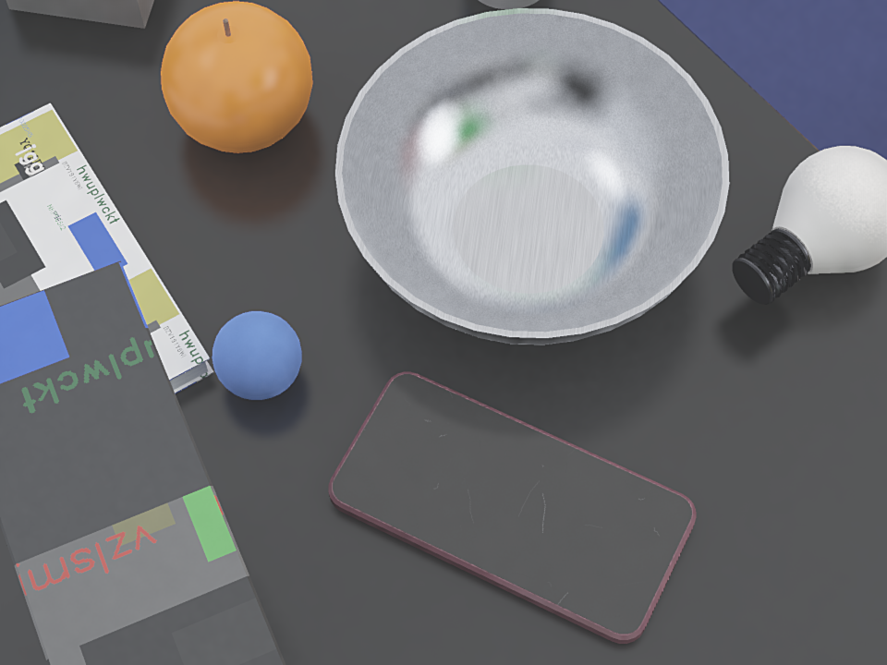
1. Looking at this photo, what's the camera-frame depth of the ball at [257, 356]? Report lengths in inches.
Approximately 29.4 in.
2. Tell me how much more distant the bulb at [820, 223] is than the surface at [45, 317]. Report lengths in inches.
The bulb at [820, 223] is 8.0 in farther back.
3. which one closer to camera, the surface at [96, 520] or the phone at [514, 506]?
The surface at [96, 520], by the look of it.
